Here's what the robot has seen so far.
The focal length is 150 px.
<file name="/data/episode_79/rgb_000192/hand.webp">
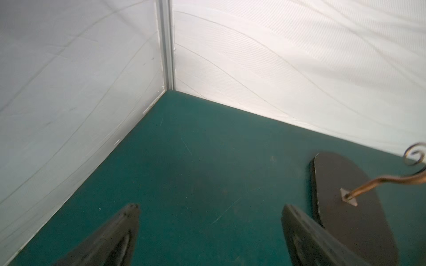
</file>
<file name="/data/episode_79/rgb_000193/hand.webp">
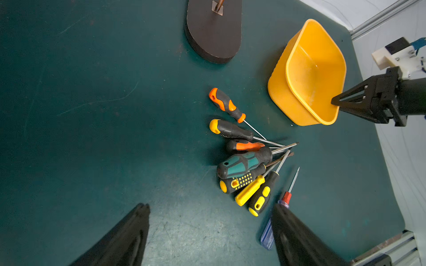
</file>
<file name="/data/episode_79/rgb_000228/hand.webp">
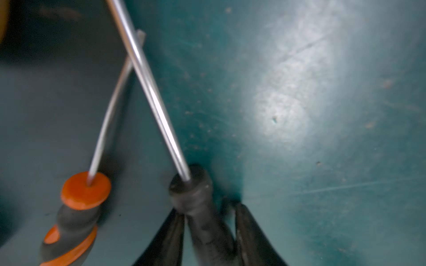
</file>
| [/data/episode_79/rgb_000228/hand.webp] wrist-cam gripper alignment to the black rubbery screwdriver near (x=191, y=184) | 1 centimetre left; 3 centimetres up. |
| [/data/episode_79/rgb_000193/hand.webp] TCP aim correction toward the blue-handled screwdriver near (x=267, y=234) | 10 centimetres right; 19 centimetres down. |
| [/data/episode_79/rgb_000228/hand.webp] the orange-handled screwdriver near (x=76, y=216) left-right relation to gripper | Left. |
